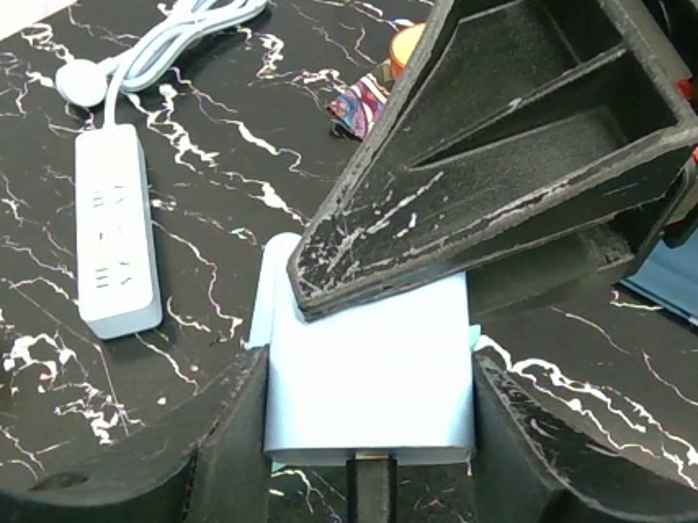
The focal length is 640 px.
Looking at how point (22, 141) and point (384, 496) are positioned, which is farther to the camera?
point (22, 141)

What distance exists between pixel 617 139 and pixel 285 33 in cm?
52.5

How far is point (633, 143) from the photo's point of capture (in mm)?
124

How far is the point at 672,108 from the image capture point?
112 mm

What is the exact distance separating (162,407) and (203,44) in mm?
363

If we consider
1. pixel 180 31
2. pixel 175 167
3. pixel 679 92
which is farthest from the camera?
pixel 180 31

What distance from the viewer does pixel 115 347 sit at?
0.403 metres

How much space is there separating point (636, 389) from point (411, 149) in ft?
0.971

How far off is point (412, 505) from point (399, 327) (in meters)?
0.234

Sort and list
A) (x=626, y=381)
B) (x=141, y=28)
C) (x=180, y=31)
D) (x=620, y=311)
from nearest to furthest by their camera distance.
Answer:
(x=626, y=381) < (x=620, y=311) < (x=180, y=31) < (x=141, y=28)

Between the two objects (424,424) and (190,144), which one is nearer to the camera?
(424,424)

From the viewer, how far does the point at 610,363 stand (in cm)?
37.5

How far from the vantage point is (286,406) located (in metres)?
0.125

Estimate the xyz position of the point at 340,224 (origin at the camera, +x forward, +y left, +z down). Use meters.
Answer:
(0.129, 0.002, -0.007)

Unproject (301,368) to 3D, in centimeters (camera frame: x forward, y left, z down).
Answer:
(12.7, 0.9, 2.1)

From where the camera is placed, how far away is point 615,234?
16.0cm

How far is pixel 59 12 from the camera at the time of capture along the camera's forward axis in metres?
0.648

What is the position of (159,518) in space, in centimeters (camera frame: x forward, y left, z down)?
(6.3, 1.9, 2.6)

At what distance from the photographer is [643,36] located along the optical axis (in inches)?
4.96

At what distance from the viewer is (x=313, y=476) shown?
344mm

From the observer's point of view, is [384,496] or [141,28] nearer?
[384,496]

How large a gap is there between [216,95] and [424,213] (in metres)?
0.462

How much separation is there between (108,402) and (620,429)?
297 mm
